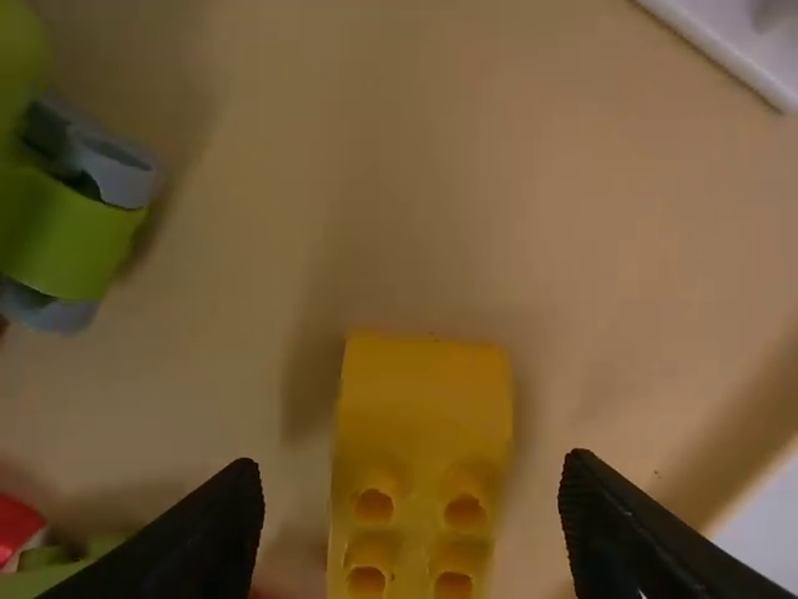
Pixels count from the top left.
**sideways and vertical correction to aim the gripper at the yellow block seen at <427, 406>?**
0.3 cm right / 1.9 cm up

